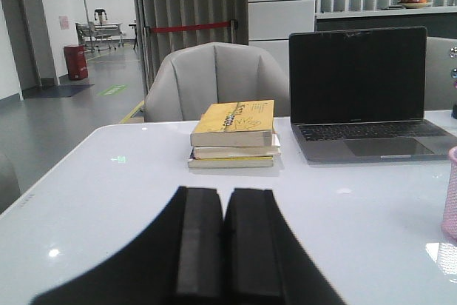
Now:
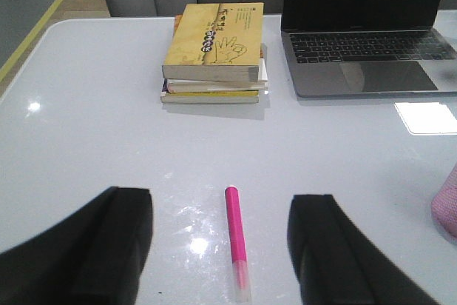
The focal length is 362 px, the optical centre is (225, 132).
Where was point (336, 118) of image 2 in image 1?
[344, 175]
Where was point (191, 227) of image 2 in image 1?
hidden
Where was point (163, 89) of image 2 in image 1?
[190, 157]
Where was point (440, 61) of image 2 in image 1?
[433, 137]
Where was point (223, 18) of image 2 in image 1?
[241, 109]
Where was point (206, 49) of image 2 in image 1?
[227, 124]
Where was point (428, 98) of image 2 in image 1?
[427, 161]
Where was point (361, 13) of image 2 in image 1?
[358, 108]
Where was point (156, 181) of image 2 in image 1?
hidden
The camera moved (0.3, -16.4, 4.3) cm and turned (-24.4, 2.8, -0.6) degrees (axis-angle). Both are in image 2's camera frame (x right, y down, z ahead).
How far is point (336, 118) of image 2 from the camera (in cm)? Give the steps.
In image 1: (344, 175)
Lens distortion: small
Corrected for the turn = (344, 175) rotated by (24.4, -2.8, 0.6) degrees = (329, 19)
Shift in y = 19 - 118 = -99 px
Pixels from centre = 19 - 132 = -113 px
Depth = (focal length * move down - pixels from centre * move ahead) / shift = (362 * (-16.4) - (-113) * 4.3) / (-99) = (-5936.8 - (-485.9)) / (-99) = -5450.9 / (-99) = 55.1 cm
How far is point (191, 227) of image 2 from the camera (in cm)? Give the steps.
In image 1: hidden, so can't triangulate
Estimated depth: about 41.2 cm
